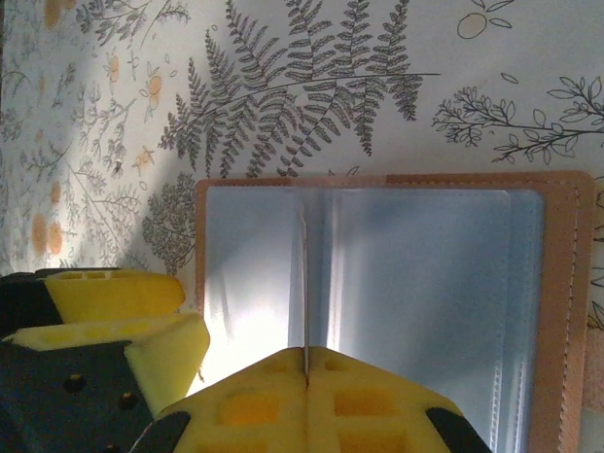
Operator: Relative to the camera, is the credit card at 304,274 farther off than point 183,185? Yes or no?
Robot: no
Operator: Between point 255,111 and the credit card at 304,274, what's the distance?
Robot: 0.081 m
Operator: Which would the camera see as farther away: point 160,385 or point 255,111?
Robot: point 255,111
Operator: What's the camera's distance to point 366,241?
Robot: 0.132 m
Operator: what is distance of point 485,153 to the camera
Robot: 0.115 m
